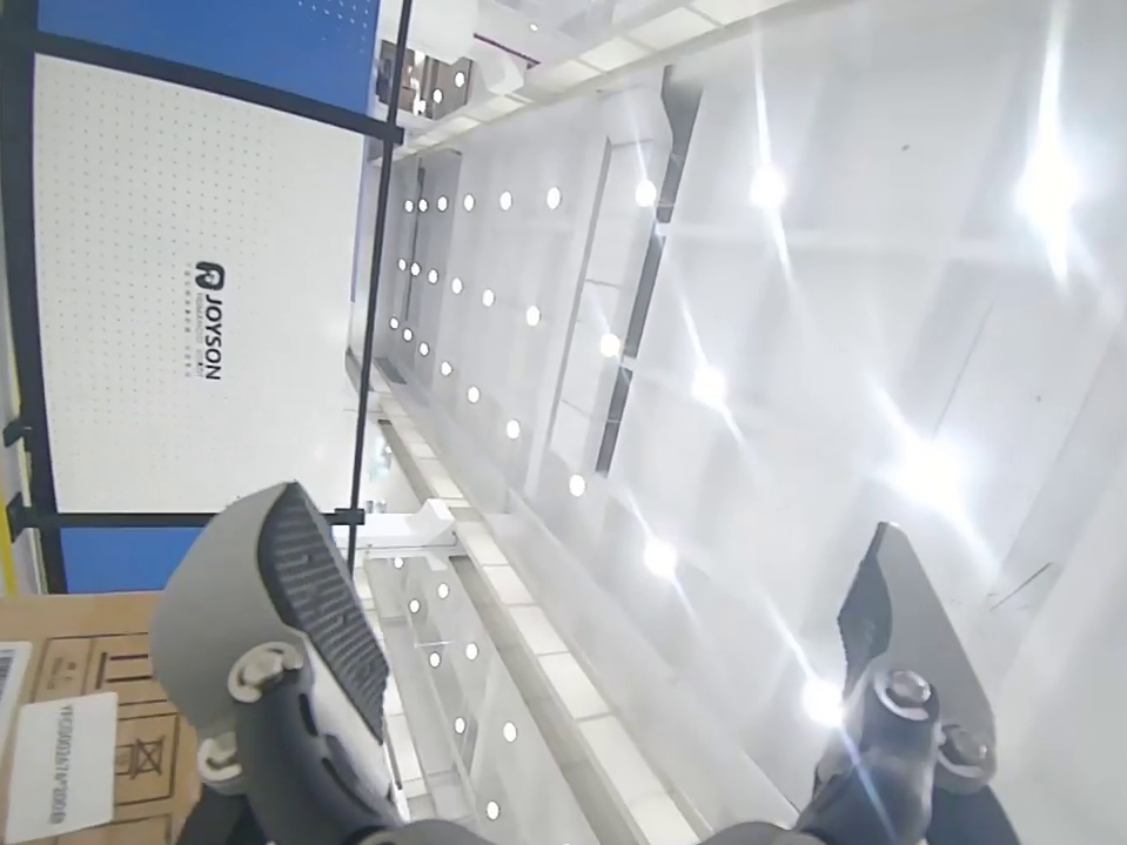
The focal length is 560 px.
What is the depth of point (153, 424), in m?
1.975
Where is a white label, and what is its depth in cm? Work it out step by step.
Pixel: (66, 739)
Opposite edges: (11, 765), (113, 770)
Span in the image = √((113 - 11)² + (770 - 765)²) = 102 px
Real span ≈ 3.2 cm
Distance = focal length · real span / span in the image = 560 · 3.2 / 102 = 17.6 cm
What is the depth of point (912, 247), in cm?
357.1
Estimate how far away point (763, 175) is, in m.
4.437
